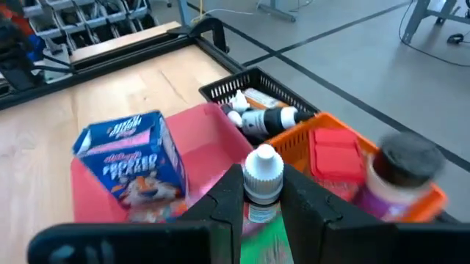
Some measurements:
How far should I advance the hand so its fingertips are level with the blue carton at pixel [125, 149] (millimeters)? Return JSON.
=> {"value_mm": 90}
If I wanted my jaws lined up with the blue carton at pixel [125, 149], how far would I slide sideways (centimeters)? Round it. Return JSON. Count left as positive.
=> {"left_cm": 11}
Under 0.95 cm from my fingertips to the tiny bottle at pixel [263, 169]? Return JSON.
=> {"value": false}
